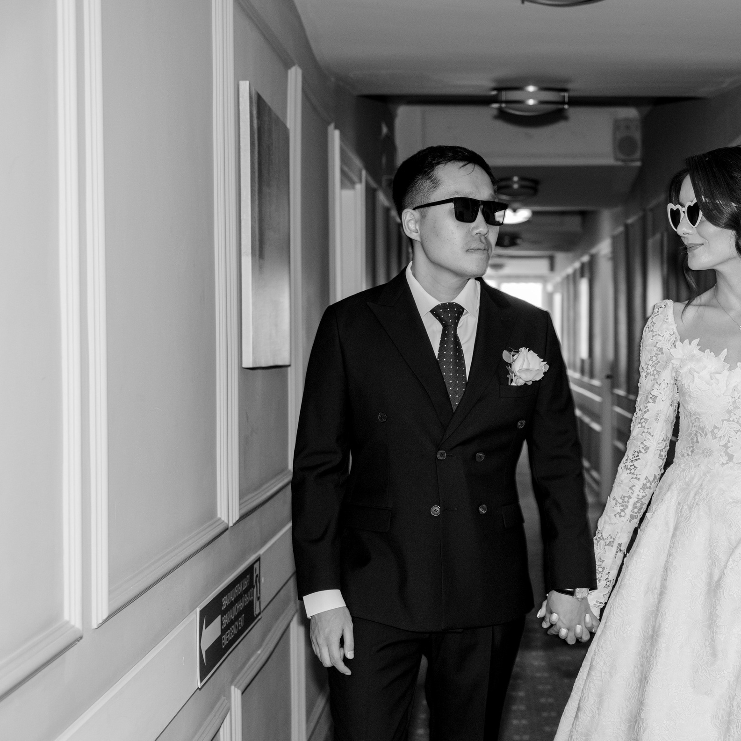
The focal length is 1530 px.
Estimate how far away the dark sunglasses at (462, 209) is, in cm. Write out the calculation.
Edges: (412, 207), (505, 217)
Physical span ≈ 17.4 cm
Span in pixels = sqrt((505 - 412)^2 + (217 - 207)^2) = 94 px
Distance from the camera = focal length * physical span / span in pixels = 1530 * 17.4 / 94 = 283.2 cm
